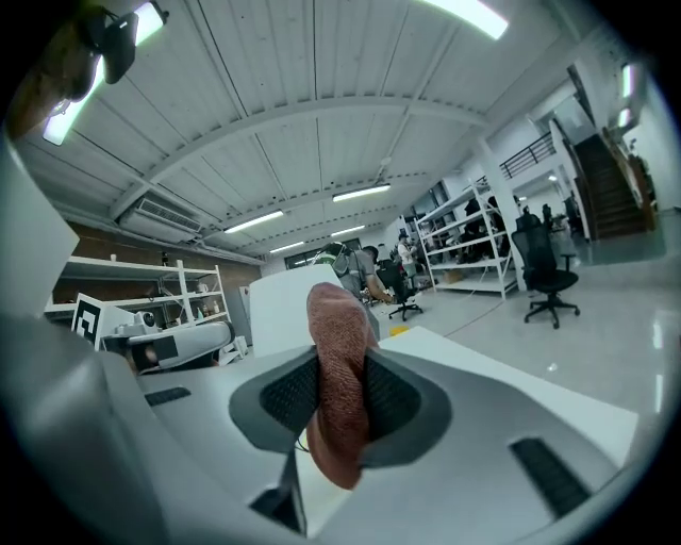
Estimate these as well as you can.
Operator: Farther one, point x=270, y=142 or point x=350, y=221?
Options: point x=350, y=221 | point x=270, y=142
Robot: point x=350, y=221
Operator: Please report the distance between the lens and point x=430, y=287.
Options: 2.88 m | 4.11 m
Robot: 4.11 m
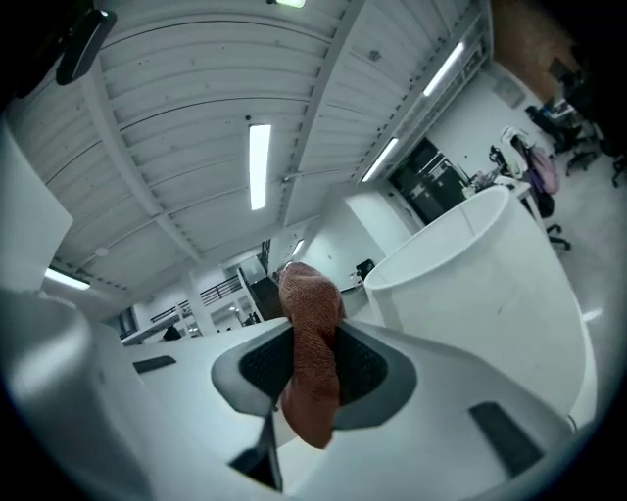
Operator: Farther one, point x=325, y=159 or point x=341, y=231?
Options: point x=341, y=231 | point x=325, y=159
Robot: point x=341, y=231
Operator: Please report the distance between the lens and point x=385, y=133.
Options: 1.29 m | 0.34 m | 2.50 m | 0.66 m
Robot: 2.50 m
